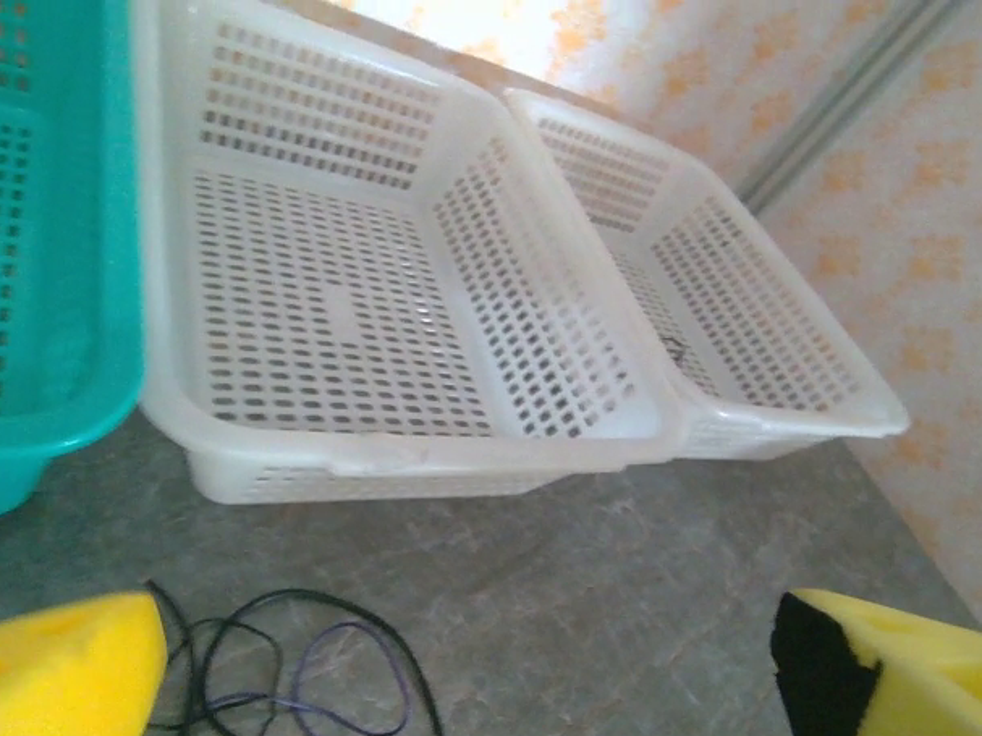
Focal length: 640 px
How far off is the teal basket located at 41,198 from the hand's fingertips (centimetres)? around 37.7 cm
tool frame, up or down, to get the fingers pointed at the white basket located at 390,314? down
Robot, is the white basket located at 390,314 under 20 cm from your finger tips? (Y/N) N
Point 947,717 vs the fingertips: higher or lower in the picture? lower
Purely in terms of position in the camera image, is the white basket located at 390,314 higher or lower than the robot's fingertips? higher
